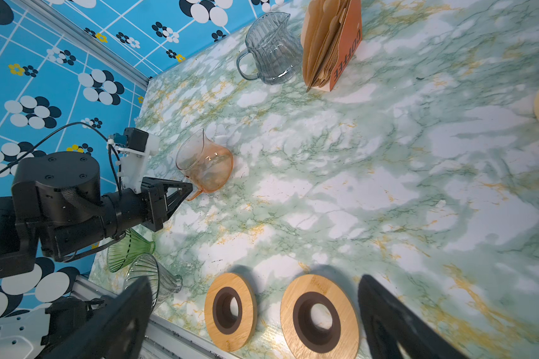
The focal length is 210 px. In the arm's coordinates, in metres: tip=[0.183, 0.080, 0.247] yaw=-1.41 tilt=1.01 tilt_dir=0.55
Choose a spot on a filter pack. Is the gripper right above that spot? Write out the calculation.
Filter pack: pixel (327, 38)
Where the gripper would land: (346, 274)
Offset right in the image ~ 0.041 m, ignoring height (the point only appears left of the landing spot because of the viewpoint)
Offset up in the image ~ 0.314 m
Image right, in the arm's axes = (cos(yaw), sin(yaw)) = (cos(-1.41), sin(-1.41)) = (0.160, -0.987)
Image up, in the arm's axes = (-sin(yaw), cos(yaw)) = (0.987, 0.160)
Move = offset right * image right + offset up * image up = 0.041 * (0.160, -0.987) + 0.314 * (0.987, 0.160) = (0.316, 0.010) m
Goal = tip + move = (0.183, 0.080) + (0.316, 0.010) = (0.499, 0.090) m
Distance to move = sqrt(0.316**2 + 0.010**2) = 0.316 m
Lined up (within 0.02 m)? 0.316 >= 0.02, so no
